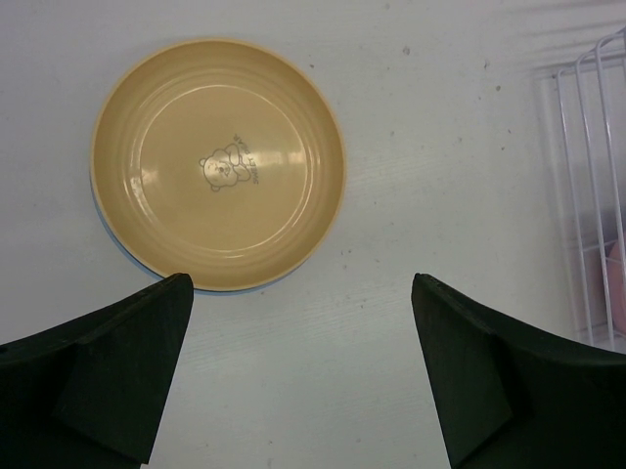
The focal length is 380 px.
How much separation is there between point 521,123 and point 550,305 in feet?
0.665

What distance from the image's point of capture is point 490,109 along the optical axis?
0.392 m

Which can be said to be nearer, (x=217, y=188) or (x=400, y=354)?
(x=217, y=188)

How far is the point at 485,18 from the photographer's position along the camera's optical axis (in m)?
0.384

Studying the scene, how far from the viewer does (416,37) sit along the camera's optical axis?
372mm

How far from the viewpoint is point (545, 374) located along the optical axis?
0.065 m

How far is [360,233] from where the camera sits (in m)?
0.377

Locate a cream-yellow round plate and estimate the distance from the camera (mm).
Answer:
(217, 164), 332 mm

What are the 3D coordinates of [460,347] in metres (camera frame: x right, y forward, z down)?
(0.039, 0.102, 0.029)

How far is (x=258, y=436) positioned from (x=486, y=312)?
13.32 inches

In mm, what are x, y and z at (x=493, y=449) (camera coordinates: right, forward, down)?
(40, 85, 47)

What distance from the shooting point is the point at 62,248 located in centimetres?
32.9

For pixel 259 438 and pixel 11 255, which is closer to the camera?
pixel 11 255

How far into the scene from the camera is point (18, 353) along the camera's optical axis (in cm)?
7.3

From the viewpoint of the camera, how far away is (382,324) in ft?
1.275

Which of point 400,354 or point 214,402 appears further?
point 400,354

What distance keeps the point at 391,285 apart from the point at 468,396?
29.2 centimetres

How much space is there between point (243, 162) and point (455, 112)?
220mm
